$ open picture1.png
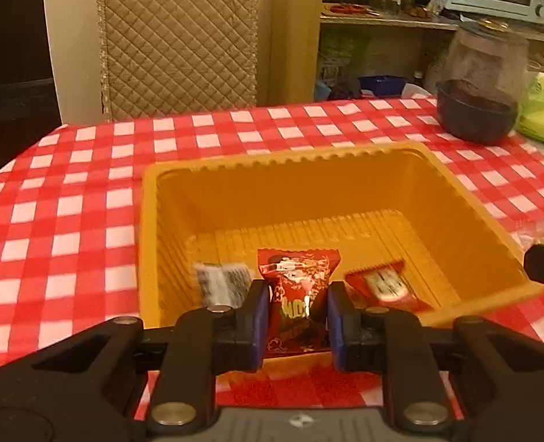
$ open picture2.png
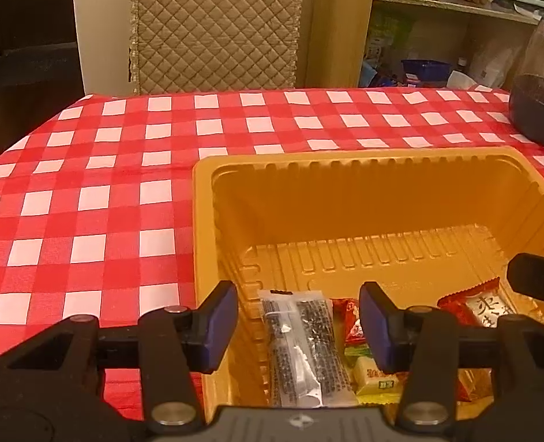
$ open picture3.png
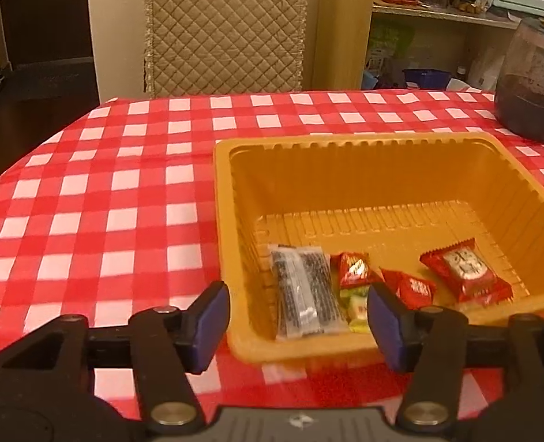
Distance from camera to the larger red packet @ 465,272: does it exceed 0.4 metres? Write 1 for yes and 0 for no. 0
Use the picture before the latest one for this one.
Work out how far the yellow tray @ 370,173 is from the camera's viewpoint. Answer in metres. 0.320 metres, roughly.
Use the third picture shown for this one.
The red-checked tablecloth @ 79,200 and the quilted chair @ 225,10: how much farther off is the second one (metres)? It's 0.635 metres deeper.
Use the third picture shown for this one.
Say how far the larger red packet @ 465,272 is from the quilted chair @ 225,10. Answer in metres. It comes to 0.978 metres.
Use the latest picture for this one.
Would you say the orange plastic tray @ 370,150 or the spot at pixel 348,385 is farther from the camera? That would be the orange plastic tray @ 370,150.
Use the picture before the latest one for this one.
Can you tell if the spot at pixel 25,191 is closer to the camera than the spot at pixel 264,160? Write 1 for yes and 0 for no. 0
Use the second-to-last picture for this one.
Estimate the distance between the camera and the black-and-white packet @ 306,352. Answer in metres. Maybe 0.239 metres.
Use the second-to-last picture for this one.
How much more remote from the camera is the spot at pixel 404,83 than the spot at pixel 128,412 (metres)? 0.928 metres behind.
